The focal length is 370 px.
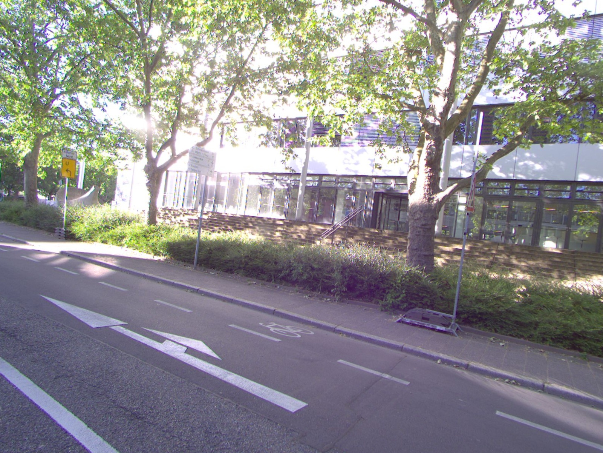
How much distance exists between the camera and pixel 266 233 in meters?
19.2

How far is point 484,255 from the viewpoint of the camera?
14.3 metres

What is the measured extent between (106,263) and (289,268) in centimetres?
543

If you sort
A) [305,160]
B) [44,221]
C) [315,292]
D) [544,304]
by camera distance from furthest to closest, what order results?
1. [305,160]
2. [44,221]
3. [315,292]
4. [544,304]

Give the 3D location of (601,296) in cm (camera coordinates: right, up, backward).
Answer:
(620, -140, -757)

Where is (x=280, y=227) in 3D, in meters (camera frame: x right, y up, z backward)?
(-1.08, -0.07, -19.55)

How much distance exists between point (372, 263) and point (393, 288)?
867mm

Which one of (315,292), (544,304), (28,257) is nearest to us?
(544,304)

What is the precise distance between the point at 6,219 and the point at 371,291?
19869 millimetres

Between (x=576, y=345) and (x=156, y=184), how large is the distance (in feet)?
44.1

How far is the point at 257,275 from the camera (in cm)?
1044

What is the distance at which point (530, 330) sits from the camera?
22.8 feet

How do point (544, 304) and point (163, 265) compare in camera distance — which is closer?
point (544, 304)

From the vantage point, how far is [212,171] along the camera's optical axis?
11.4 metres

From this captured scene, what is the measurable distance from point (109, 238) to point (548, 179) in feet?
64.0

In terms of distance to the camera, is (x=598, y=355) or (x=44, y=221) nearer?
(x=598, y=355)

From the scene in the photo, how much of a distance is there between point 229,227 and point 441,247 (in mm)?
11243

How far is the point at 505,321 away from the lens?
7119mm

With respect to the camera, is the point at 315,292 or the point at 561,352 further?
the point at 315,292

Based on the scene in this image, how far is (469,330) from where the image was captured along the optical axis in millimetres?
7269

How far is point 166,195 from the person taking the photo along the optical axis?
33.3 m

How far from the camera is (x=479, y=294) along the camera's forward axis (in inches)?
302

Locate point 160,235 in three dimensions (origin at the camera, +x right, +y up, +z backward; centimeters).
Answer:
(-498, -32, -1320)
